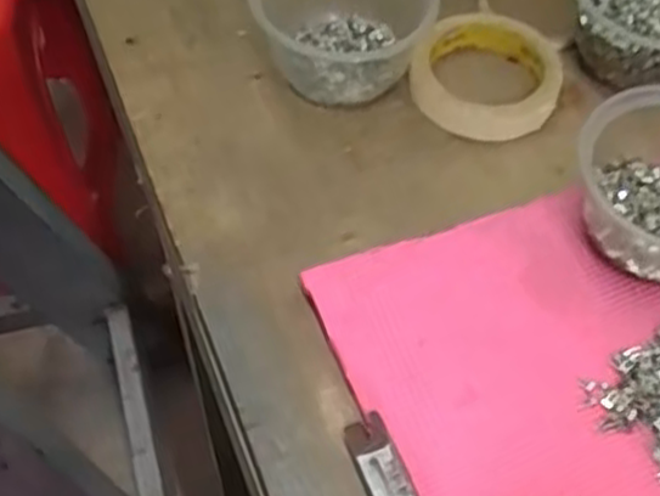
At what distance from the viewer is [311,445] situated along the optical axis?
0.439 m

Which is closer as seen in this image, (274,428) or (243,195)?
(274,428)

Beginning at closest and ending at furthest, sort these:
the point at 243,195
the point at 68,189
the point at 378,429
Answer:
the point at 378,429
the point at 243,195
the point at 68,189

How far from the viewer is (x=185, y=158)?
1.750 ft

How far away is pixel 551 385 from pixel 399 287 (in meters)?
0.097

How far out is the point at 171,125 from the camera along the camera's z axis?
22.25 inches

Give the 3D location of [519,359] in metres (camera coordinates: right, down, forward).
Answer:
(0.100, 0.059, 0.454)

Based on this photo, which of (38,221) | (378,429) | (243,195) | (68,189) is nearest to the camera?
(378,429)

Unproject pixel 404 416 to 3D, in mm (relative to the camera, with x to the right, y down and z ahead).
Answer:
(37, 85, 437)

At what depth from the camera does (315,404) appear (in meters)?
0.447

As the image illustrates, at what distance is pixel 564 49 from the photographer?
23.64 inches

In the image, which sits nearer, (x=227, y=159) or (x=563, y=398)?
(x=563, y=398)

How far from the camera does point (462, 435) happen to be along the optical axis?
0.426m

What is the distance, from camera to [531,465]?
0.418 meters

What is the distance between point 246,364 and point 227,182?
11.7 cm

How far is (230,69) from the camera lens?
581 millimetres

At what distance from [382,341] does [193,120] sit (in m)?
0.202

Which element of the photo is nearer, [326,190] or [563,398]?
[563,398]

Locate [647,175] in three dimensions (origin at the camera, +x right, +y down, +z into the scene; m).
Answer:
(0.187, -0.043, 0.510)

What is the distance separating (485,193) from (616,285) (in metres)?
0.102

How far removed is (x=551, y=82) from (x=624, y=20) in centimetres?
6.0

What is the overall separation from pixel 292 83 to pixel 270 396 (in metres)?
0.215

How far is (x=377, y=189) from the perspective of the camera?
0.525 meters
